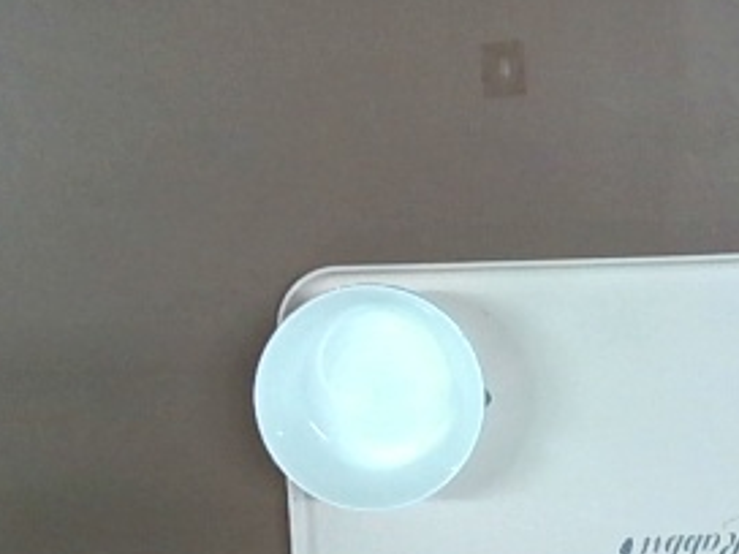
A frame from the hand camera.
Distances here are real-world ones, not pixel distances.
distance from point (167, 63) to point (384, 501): 10.5 in
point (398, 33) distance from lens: 23.3 in
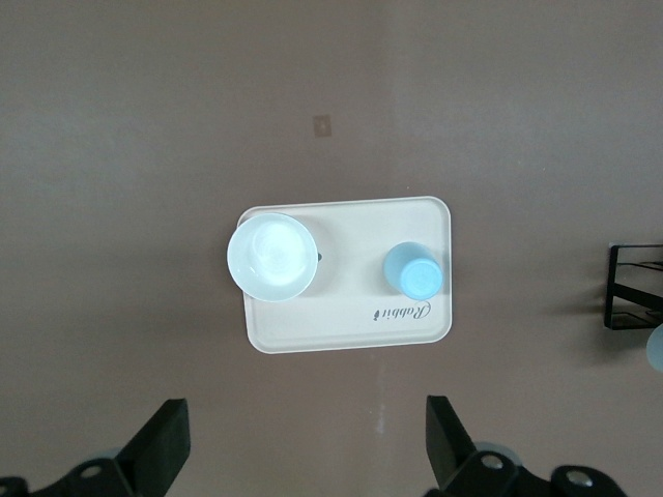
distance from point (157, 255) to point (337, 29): 15.9 in
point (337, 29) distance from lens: 21.2 in
